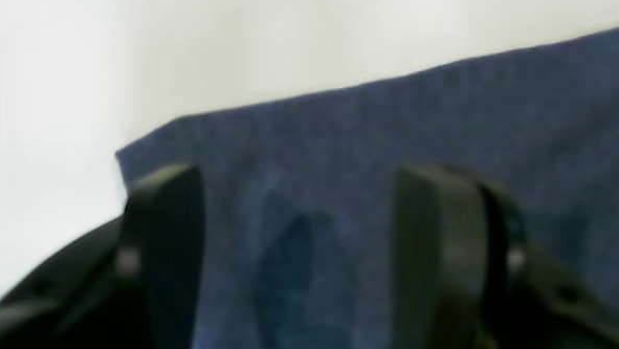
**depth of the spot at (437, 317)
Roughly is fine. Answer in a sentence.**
From the lens, the spot at (437, 317) is about 8cm away.

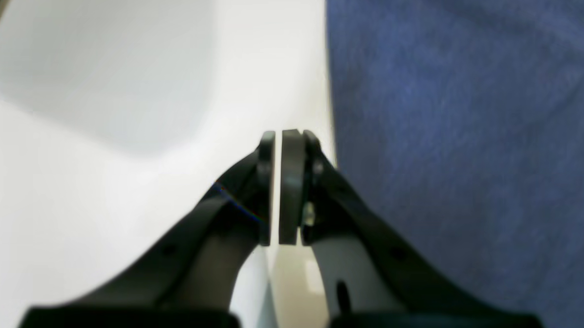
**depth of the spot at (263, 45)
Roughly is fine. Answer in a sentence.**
From the lens, the spot at (263, 45) is about 20cm away.

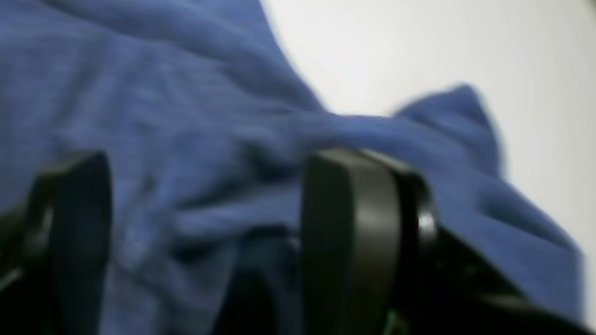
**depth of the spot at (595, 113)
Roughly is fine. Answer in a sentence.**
From the lens, the spot at (595, 113) is about 42cm away.

